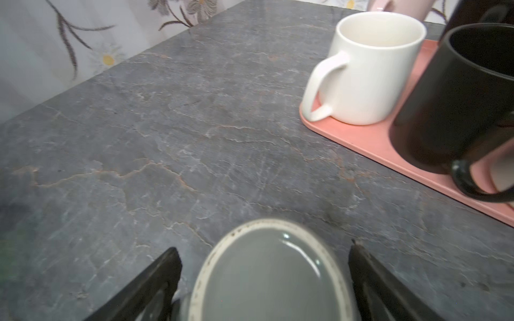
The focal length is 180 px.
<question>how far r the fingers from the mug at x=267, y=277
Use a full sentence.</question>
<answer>The distance from the fingertips to the mug at x=267, y=277 is 0.026 metres.</answer>
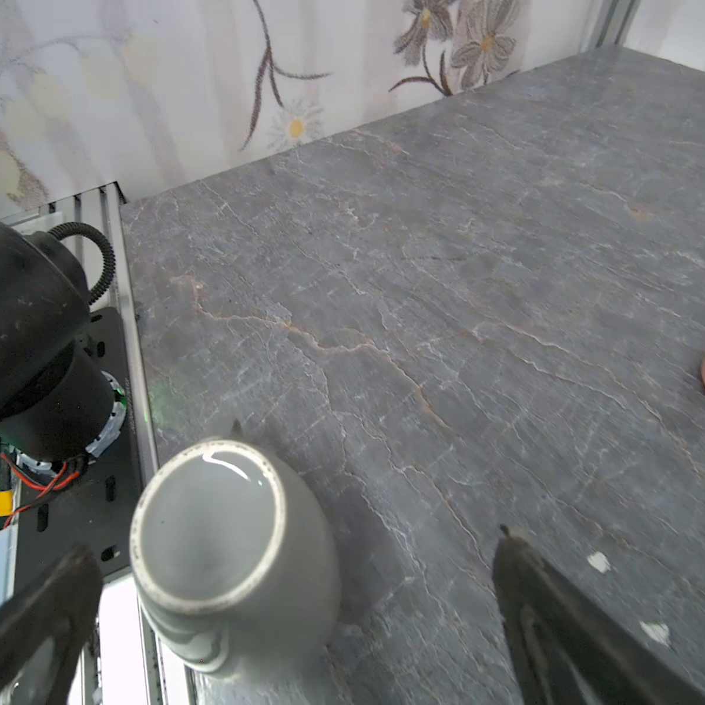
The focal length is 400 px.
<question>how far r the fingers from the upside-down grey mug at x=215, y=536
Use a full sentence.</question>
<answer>The distance from the fingertips to the upside-down grey mug at x=215, y=536 is 0.045 metres.</answer>
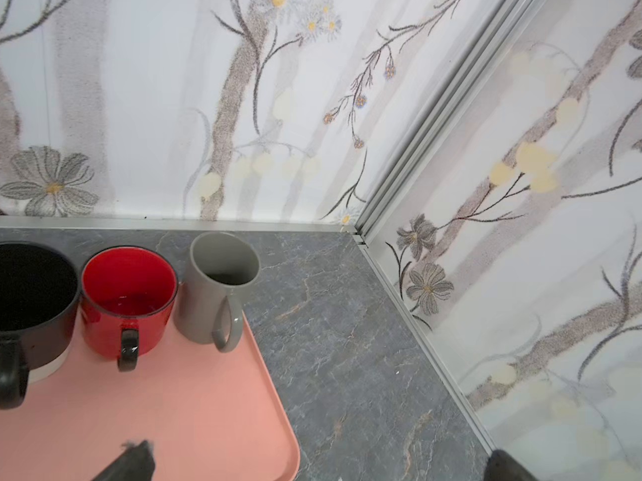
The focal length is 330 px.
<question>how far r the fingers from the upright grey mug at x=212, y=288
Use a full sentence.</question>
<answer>The distance from the fingertips to the upright grey mug at x=212, y=288 is 0.282 metres.</answer>
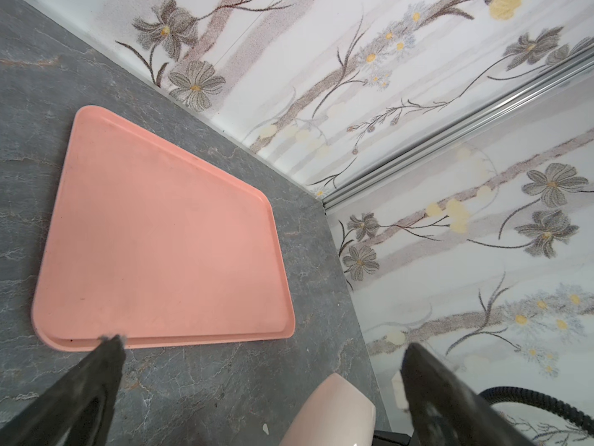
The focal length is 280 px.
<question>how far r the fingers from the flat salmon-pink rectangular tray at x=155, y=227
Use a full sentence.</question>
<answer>The distance from the fingertips to the flat salmon-pink rectangular tray at x=155, y=227 is 0.296 metres.</answer>
